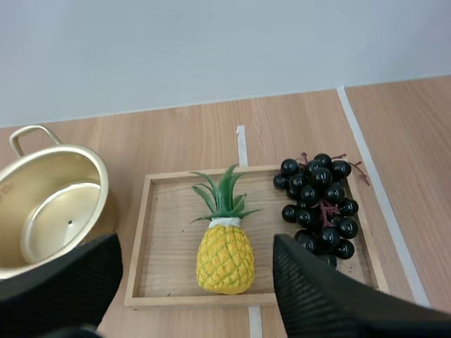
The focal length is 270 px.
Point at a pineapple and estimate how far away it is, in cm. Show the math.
Position in the image: (224, 267)
Opposite edges: (224, 173), (227, 294)
Span in the image = sqrt((227 - 224)**2 + (294 - 173)**2) = 121 px
Physical span ~ 11.7 cm
Depth = focal length * physical span / span in the image = 270 * 11.7 / 121 = 26.1 cm
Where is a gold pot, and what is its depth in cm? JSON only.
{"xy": [53, 189], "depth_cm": 37.8}
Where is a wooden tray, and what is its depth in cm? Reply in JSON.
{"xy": [162, 276], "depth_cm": 30.3}
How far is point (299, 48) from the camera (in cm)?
37.5
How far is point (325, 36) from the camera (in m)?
0.362
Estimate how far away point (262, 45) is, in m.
0.370
